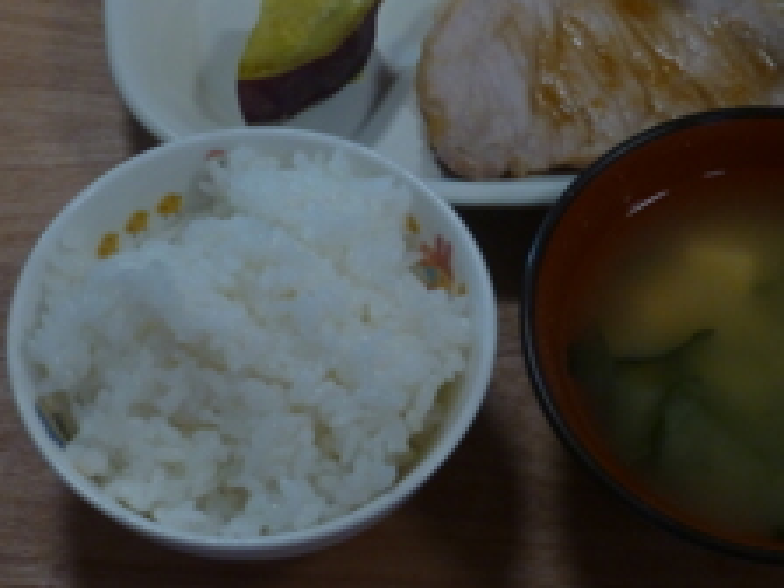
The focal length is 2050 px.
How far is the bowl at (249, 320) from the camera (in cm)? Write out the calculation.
Opposite edges: (6, 344), (496, 344)
Physical size ~ 12.1 cm
Apparent size = 496 - 6 = 490 px
Distance from the camera = focal length * physical size / apparent size = 2050 * 12.1 / 490 = 50.6 cm
